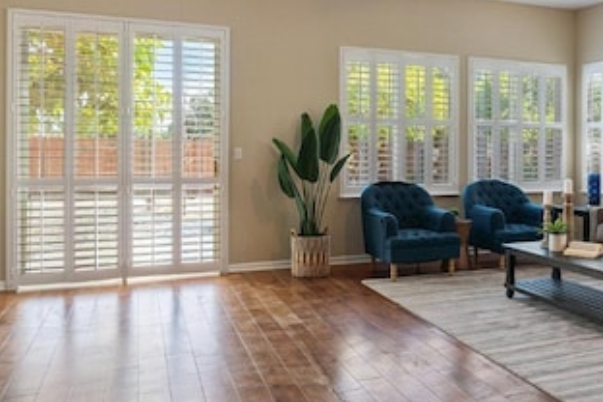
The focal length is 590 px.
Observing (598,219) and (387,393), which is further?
(598,219)

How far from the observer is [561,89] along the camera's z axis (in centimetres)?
724

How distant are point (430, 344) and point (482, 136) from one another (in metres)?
3.81

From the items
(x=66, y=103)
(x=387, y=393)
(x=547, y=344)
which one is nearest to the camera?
(x=387, y=393)

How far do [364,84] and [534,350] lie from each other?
12.3 feet

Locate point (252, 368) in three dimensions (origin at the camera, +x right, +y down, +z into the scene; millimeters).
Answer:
(-260, 948, 3518)

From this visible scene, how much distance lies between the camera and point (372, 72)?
21.3 ft

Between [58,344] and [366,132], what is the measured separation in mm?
3713

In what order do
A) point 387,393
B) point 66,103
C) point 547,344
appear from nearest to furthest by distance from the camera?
point 387,393, point 547,344, point 66,103

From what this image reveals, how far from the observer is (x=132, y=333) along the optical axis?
426 cm

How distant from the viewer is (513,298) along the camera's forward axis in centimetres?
479

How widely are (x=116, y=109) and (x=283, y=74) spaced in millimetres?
1638

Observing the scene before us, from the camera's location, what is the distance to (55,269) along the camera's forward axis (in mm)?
5762

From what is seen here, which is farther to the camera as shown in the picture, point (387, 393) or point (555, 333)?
point (555, 333)

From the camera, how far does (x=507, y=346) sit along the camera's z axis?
12.0 ft

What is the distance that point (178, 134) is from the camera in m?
5.91

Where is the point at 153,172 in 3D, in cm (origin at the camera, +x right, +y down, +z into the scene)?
(-137, -28, 587)

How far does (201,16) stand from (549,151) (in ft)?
14.8

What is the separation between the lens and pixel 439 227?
5920 mm

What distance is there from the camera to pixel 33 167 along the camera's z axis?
563 cm

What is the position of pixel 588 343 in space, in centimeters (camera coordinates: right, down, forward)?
(184, 91, 363)

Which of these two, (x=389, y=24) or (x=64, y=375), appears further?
(x=389, y=24)

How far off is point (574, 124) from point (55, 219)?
6096 mm
